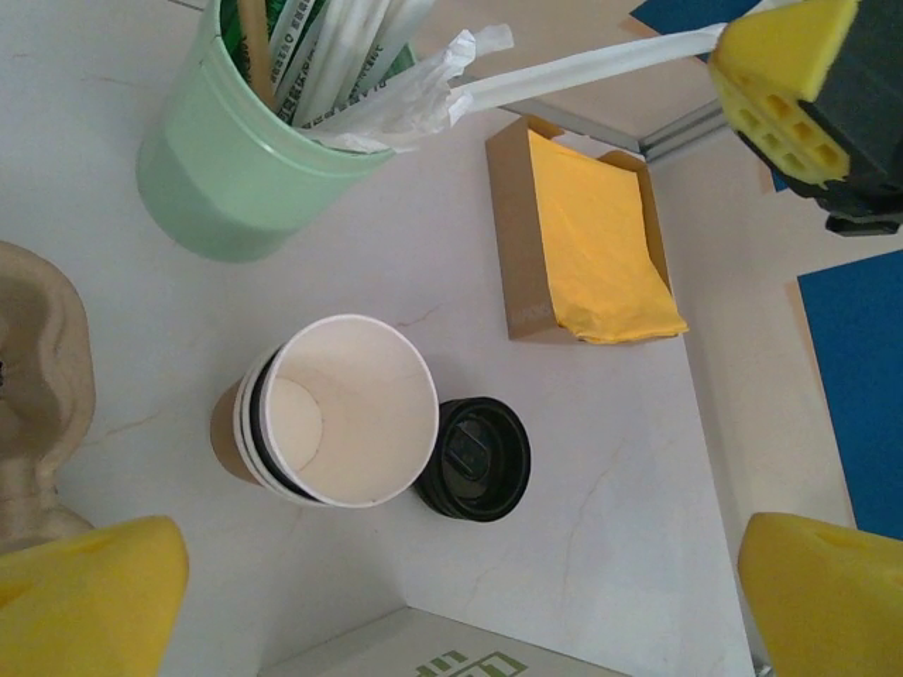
Going 0.11 m along the direction the fingers point: short of the black lid at 474,478 still? (yes/no)
Answer: yes
Left of the end effector or right of it, where's the black lid at 474,478?
Answer: Right!
